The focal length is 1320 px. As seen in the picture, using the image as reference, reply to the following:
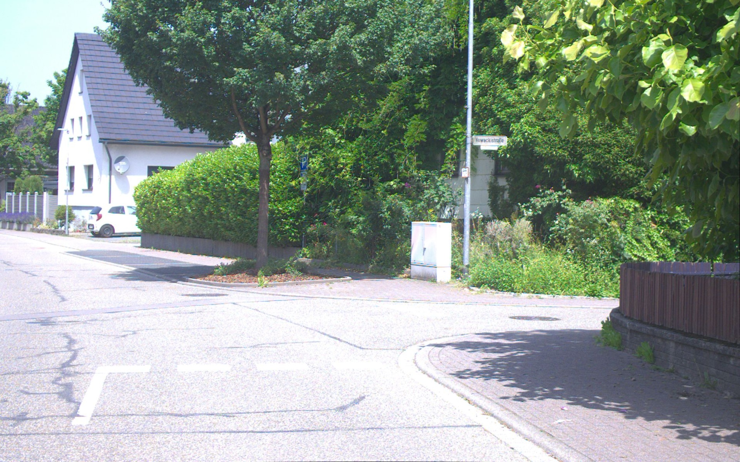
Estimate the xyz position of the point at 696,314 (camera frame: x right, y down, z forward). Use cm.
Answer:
(289, 77, 1163)

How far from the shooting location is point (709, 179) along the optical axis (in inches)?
429

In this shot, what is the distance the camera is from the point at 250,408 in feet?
33.3

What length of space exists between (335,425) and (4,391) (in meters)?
3.32

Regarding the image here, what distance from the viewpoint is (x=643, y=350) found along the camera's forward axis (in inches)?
517

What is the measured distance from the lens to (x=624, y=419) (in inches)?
370

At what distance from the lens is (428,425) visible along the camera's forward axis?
9383 millimetres

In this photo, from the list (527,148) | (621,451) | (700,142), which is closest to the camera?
(621,451)

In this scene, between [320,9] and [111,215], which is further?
[111,215]

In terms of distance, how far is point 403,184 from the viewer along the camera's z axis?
32.0m

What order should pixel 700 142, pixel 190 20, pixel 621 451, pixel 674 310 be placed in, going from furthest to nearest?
1. pixel 190 20
2. pixel 674 310
3. pixel 700 142
4. pixel 621 451

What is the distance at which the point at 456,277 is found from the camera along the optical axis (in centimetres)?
2584

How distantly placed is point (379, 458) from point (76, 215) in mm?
59063

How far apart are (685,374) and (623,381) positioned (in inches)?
28.2

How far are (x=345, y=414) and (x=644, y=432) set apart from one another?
224cm

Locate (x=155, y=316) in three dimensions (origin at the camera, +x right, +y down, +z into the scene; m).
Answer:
(-2.92, 1.23, 18.23)

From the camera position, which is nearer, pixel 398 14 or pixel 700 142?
pixel 700 142

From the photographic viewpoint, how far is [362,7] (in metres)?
23.6

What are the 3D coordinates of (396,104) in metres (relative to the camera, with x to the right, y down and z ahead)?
(0.68, -2.91, 31.62)

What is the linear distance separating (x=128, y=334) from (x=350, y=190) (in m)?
17.2

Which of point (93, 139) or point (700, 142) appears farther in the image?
point (93, 139)

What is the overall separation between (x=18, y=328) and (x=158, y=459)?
29.6ft

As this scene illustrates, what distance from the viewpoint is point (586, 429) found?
29.7 ft
